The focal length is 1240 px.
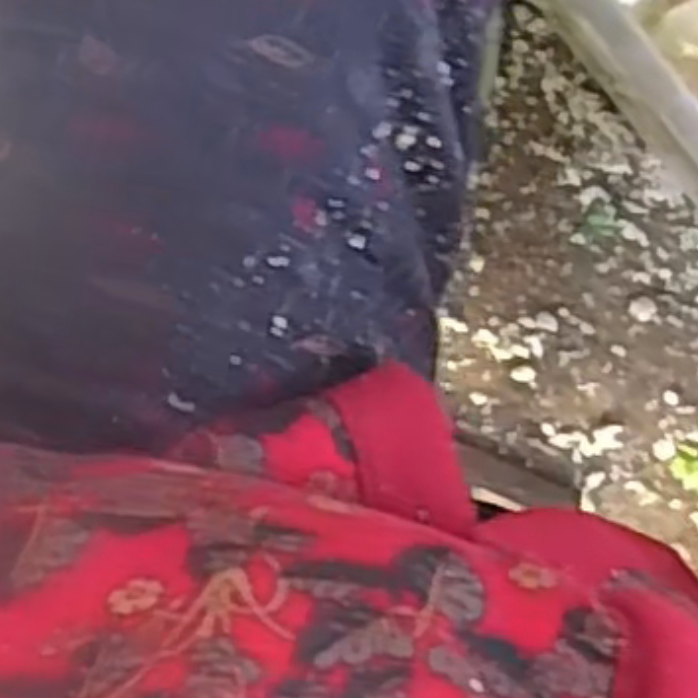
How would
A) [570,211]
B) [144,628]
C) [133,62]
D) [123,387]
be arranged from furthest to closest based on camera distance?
1. [570,211]
2. [123,387]
3. [133,62]
4. [144,628]

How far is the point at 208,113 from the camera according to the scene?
32.4 cm

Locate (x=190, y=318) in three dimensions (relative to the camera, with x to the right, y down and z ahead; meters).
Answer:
(-0.044, -0.009, 0.344)

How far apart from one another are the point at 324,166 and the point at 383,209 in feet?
0.093

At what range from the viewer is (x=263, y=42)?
1.046ft

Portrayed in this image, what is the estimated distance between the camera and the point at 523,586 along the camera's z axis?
0.242 m

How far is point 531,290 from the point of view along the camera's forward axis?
2.699 feet

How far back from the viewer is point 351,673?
0.206 metres

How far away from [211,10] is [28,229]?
78 mm

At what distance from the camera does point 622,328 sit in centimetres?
82.3

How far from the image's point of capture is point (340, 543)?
0.772 feet

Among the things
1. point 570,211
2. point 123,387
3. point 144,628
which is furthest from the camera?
point 570,211

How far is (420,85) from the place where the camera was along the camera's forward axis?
0.352m

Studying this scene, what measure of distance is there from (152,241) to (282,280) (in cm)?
4.0

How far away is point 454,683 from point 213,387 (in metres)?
0.156

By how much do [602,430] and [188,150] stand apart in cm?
56.3

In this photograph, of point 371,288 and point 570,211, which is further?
point 570,211

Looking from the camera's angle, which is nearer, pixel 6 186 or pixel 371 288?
pixel 6 186

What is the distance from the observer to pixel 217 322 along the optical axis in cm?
34.6

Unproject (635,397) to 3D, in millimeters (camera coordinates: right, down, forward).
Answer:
(189, 30, 833)

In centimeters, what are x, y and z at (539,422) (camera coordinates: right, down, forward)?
(12.6, 4.7, 84.1)

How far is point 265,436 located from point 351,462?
0.026 metres
